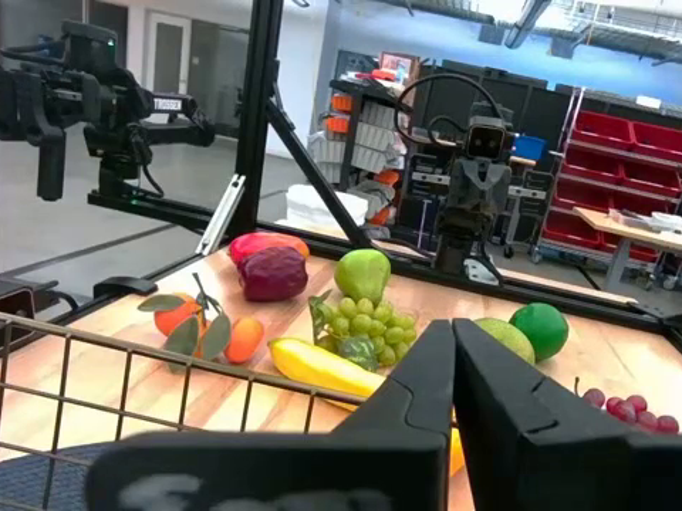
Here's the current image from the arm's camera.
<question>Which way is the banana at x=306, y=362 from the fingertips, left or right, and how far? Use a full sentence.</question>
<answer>The side-to-side move that centers the gripper on the banana at x=306, y=362 is 98 millimeters left.</answer>
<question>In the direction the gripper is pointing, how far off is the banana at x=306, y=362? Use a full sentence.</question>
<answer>The forward distance from the fingertips along the tool axis to the banana at x=306, y=362 is 251 millimeters.</answer>
